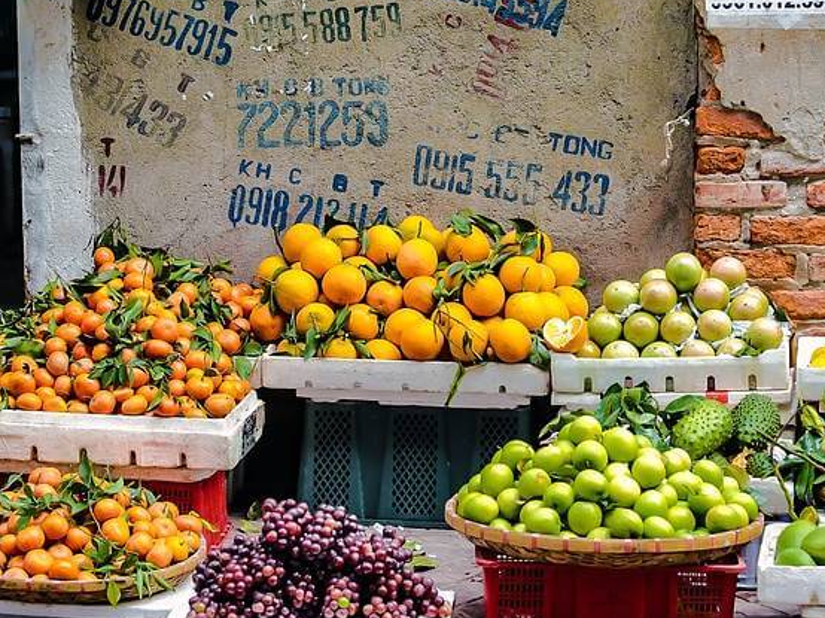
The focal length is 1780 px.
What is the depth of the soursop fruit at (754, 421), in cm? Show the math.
Edges: (757, 394), (757, 449)
Real size ≈ 18.6 cm
Apparent size = 449 - 394 = 55 px
Depth = focal length · real size / apparent size = 1780 · 18.6 / 55 = 602.0 cm
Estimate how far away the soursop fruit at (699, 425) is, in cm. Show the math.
Edges: (725, 404), (684, 450)
Real size ≈ 20.1 cm
Apparent size = √((725 - 684)² + (450 - 404)²) = 62 px
Depth = focal length · real size / apparent size = 1780 · 20.1 / 62 = 577.1 cm
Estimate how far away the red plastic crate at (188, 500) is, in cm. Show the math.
Edges: (145, 483), (229, 483)
Real size ≈ 29.8 cm
Apparent size = 229 - 145 = 84 px
Depth = focal length · real size / apparent size = 1780 · 29.8 / 84 = 631.5 cm
